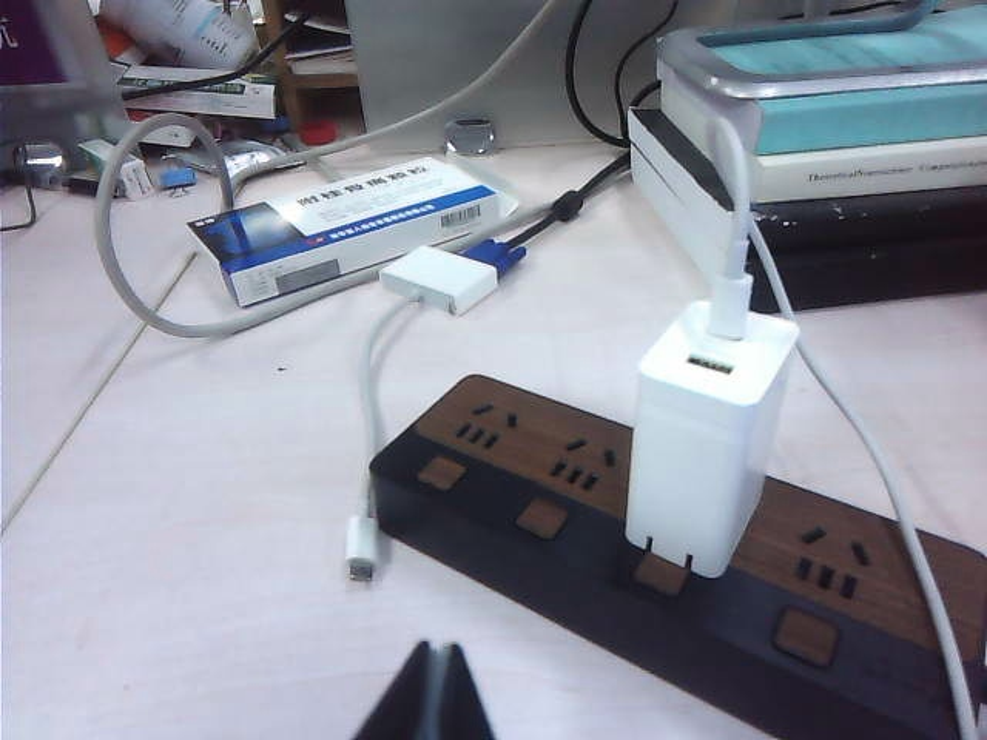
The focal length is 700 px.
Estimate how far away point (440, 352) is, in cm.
37.1
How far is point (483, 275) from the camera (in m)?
0.410
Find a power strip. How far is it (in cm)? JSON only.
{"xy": [810, 643], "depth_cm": 19.3}
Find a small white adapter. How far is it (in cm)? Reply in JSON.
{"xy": [711, 392], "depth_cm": 17.7}
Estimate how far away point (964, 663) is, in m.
0.186
